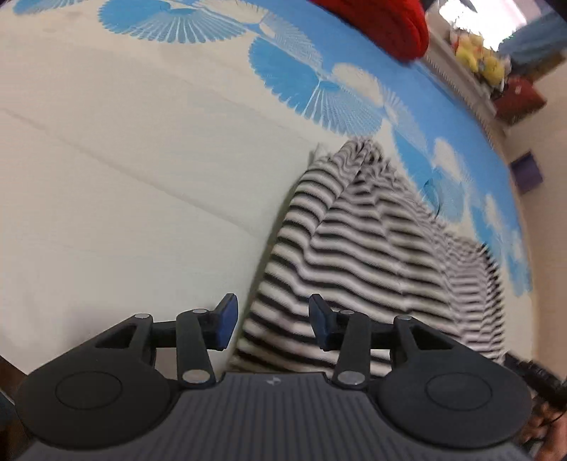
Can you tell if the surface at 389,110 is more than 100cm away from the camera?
No.
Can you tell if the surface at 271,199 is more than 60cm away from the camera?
No.
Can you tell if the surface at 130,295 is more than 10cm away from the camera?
Yes.
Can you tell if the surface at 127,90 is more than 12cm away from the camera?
Yes.
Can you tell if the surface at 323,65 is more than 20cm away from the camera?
Yes.
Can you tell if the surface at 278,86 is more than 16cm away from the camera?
Yes.
